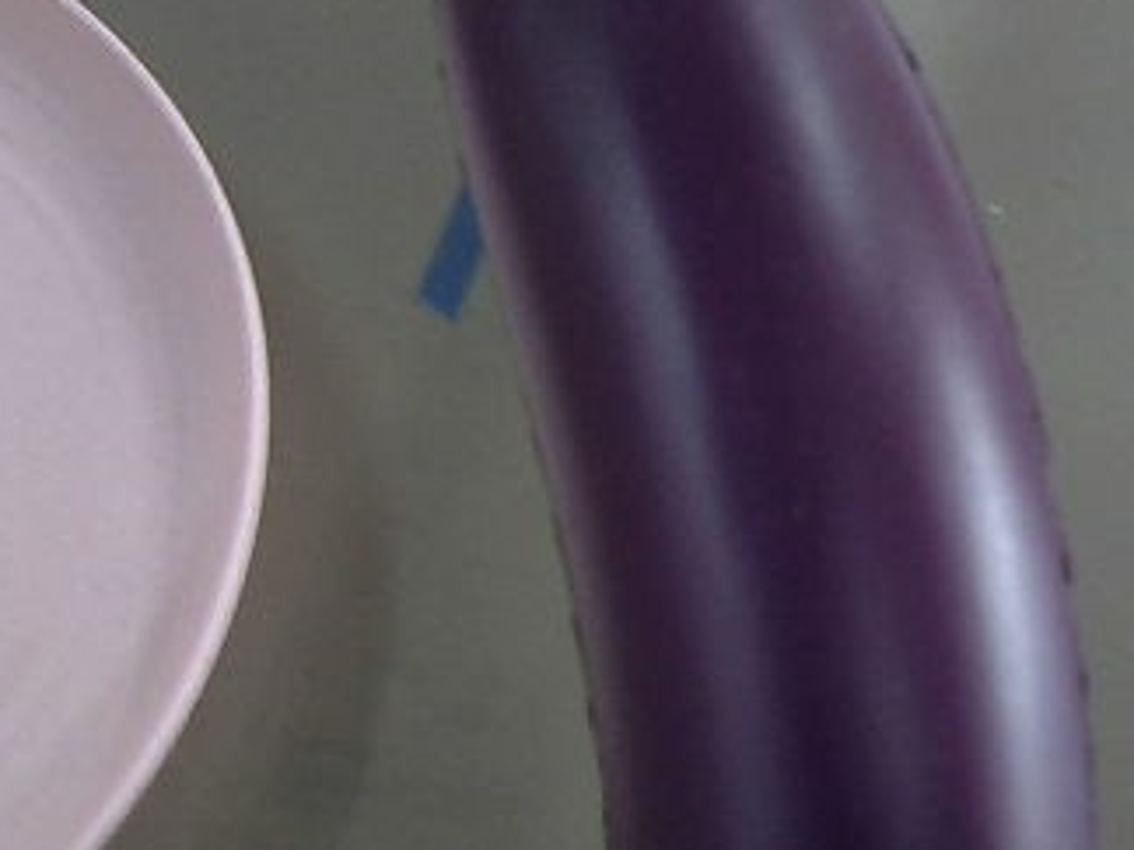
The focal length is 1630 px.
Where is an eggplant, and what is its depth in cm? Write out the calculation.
Pixel: (778, 386)
Edge pixels: (549, 488), (1030, 393)
Size in pixels = √((1030 - 549)² + (488 - 393)²) = 490 px
Physical size ≈ 3.1 cm
Depth = focal length × physical size / size in pixels = 1630 × 3.1 / 490 = 10.3 cm
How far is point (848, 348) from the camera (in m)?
0.095
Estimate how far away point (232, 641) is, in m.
0.311
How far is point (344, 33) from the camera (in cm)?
35.7
